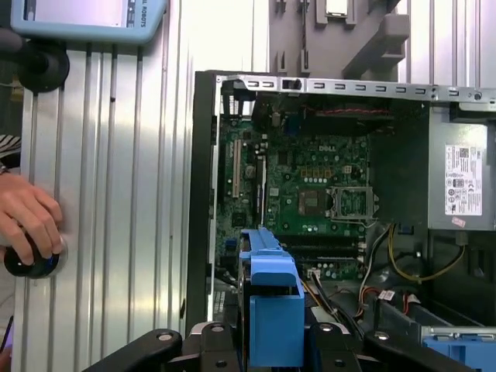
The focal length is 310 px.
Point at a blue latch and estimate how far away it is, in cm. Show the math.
Location: (276, 314)
Opposite edges: (250, 300), (303, 295)
Size in pixels = sqrt((303 - 250)^2 + (300 - 295)^2) = 53 px
Real size ≈ 2.1 cm
Depth = focal length * real size / size in pixels = 310 * 2.1 / 53 = 12.3 cm
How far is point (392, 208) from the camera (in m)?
0.41
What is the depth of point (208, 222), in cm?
30.9
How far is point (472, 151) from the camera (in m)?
0.34
